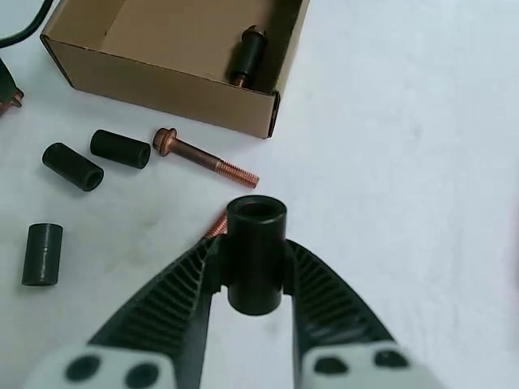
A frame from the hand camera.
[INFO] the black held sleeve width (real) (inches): 0.8
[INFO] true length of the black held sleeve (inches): 1.7
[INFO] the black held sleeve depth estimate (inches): 4.7
